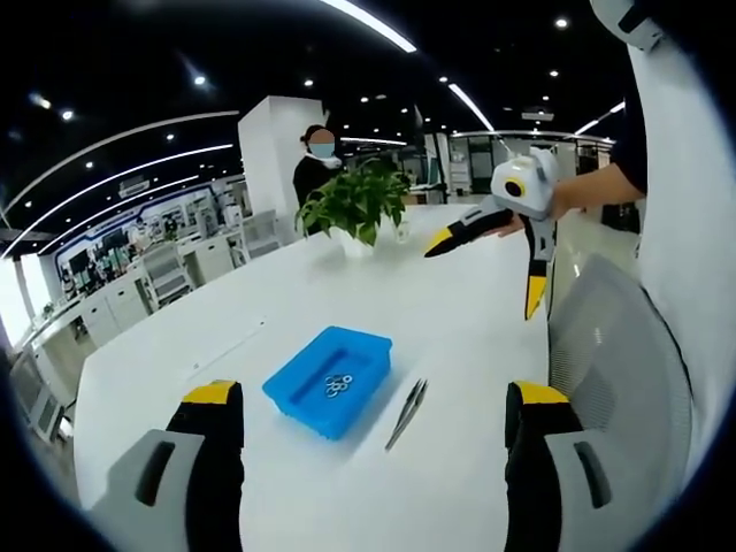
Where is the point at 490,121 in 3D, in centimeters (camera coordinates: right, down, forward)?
(276.5, -365.5, 433.7)

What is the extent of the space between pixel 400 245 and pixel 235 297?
0.651 m

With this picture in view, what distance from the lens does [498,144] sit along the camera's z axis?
445.3 centimetres

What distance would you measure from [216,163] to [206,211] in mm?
2847

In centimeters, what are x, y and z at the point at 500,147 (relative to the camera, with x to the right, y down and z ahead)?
(295.7, -298.4, 445.2)

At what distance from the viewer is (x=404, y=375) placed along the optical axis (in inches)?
13.56

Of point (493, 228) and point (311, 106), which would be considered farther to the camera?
point (311, 106)

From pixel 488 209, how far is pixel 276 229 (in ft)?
9.265

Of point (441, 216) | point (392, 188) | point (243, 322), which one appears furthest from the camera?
point (441, 216)

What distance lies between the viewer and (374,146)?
5008 millimetres

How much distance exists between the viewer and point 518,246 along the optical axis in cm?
76.7

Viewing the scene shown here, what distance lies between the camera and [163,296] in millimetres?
1768

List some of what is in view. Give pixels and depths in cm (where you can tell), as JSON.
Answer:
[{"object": "container", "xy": [330, 381], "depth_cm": 34.9}, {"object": "person", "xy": [313, 165]}]

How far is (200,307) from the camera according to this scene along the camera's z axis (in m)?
0.682

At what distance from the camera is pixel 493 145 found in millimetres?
4527

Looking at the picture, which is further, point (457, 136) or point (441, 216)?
point (457, 136)

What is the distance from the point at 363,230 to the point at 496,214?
0.527 m

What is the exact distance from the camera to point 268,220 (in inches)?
102.82
